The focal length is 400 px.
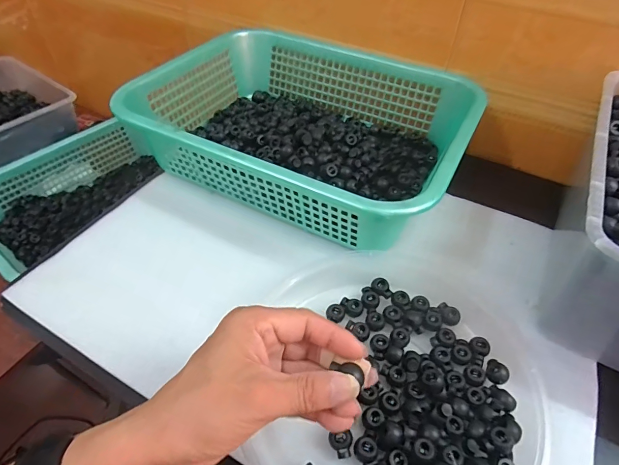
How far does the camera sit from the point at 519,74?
489 mm

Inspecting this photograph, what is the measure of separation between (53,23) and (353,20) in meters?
0.846

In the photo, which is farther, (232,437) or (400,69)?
(400,69)

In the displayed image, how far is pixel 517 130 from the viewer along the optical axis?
0.532 metres

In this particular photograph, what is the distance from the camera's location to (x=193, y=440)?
218 millimetres

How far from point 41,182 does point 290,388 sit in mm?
747

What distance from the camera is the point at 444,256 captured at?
0.433m

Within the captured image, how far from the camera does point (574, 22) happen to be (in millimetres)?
432

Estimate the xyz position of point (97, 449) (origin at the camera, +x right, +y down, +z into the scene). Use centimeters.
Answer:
(-11.5, 11.8, 21.6)

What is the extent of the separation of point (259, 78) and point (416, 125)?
259 mm

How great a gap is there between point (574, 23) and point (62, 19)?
1.092 m

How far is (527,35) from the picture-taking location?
45.9cm

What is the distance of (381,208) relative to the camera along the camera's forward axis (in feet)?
1.122

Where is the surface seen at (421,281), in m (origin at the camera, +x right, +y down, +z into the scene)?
(0.114, 0.050, 0.406)

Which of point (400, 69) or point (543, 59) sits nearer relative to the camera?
point (543, 59)

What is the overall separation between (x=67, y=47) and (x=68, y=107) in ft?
1.162

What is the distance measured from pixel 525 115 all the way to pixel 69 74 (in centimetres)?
109.5

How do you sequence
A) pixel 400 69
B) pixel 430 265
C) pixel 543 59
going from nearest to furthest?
pixel 430 265 → pixel 543 59 → pixel 400 69

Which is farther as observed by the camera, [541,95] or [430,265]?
[541,95]

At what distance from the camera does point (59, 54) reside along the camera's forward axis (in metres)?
1.018

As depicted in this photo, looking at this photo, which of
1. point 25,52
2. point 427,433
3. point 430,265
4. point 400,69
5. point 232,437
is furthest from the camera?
point 25,52

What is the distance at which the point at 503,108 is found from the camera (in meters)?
0.522

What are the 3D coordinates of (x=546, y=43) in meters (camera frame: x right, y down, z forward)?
(0.272, -0.217, 0.457)
